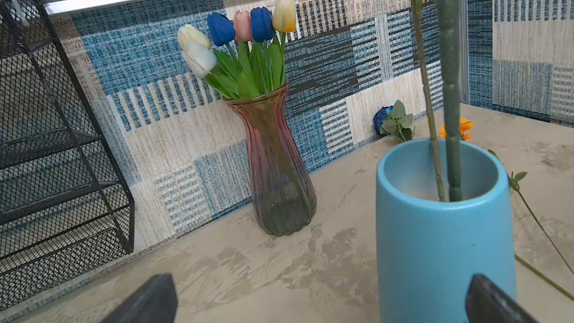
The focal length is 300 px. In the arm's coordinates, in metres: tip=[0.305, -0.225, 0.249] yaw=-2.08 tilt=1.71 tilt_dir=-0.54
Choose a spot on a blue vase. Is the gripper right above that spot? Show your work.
Blue vase: at (440, 243)
Going straight down, the gripper lands: below the image
Gap right in the image ≈ 0.055 m
Gap up in the image ≈ 0.053 m
Image right, in the arm's axes = (cos(yaw), sin(yaw)) = (cos(-2.08), sin(-2.08)) = (-0.487, -0.873)
Image up, in the arm's axes = (-sin(yaw), cos(yaw)) = (0.873, -0.487)
Move = gap right · image right + gap up · image up = 0.055 · (-0.487, -0.873) + 0.053 · (0.873, -0.487) = (0.019, -0.074) m
New position = tip + move = (0.305, -0.225) + (0.019, -0.074) = (0.324, -0.299) m
Distance to move = √(0.019² + (-0.074)²) = 0.076 m
Lined up (within 0.02 m)? 0.076 ≥ 0.02, so no
